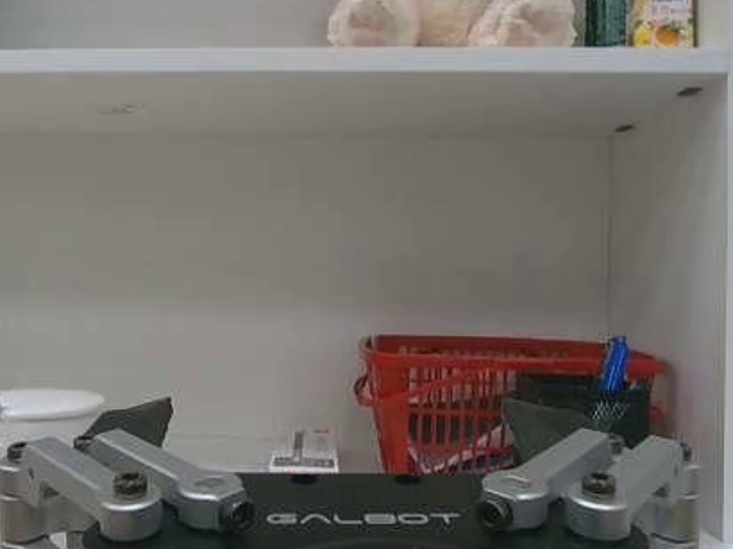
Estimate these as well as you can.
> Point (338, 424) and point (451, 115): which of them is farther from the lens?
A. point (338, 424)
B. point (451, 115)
A. point (338, 424)
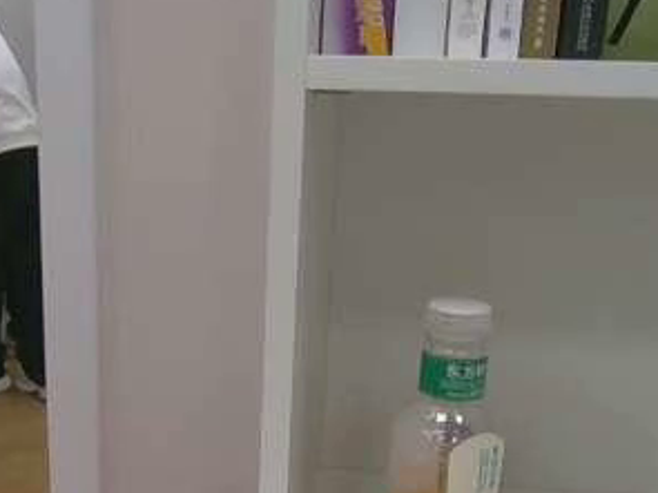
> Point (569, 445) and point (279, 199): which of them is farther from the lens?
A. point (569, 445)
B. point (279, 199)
A. point (569, 445)
